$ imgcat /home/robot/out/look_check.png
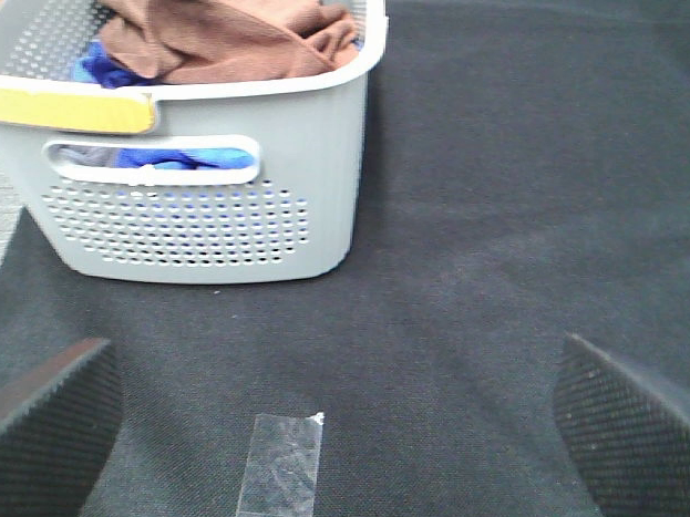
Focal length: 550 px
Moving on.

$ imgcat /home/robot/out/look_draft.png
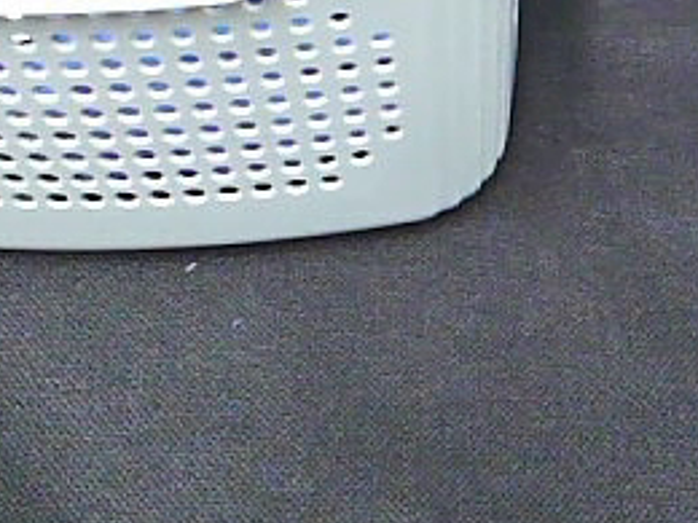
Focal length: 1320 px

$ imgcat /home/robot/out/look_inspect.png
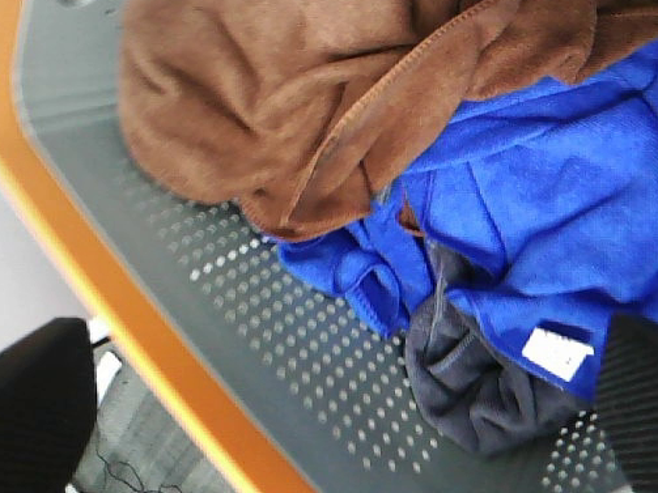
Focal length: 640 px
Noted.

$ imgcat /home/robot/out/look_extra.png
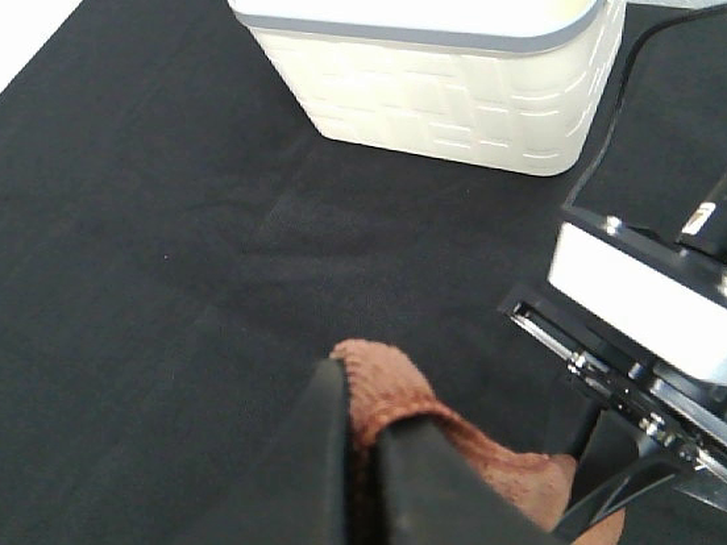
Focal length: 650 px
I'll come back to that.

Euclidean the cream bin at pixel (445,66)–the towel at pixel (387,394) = 466 millimetres
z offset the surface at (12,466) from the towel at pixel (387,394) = 594 millimetres
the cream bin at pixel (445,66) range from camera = 524 millimetres
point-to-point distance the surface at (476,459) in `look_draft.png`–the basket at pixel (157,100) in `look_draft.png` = 137 millimetres
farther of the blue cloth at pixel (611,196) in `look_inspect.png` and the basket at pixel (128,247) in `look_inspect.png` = the basket
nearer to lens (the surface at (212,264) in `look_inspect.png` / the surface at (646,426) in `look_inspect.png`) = the surface at (646,426) in `look_inspect.png`
